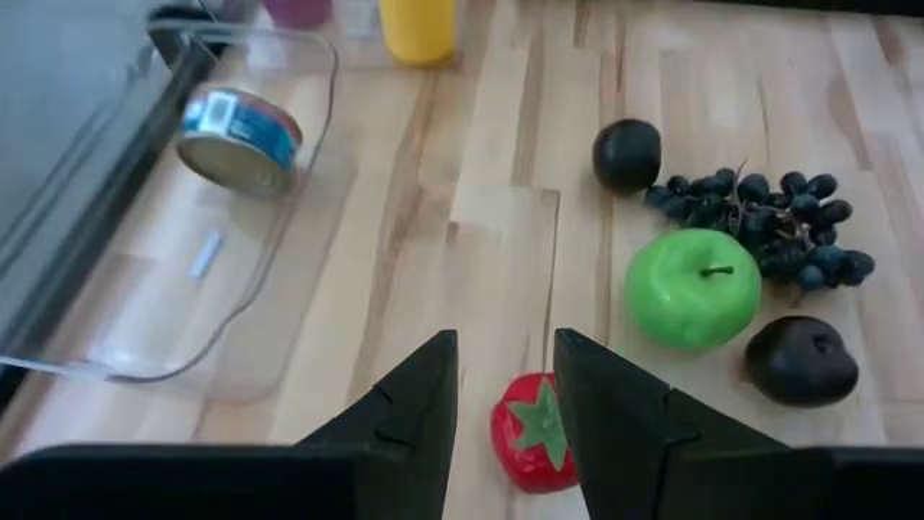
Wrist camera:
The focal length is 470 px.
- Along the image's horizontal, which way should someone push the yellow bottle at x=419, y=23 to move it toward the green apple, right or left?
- Right.
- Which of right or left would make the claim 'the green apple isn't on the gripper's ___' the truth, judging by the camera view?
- Left.
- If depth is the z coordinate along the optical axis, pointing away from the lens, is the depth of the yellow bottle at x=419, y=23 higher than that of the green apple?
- Yes.
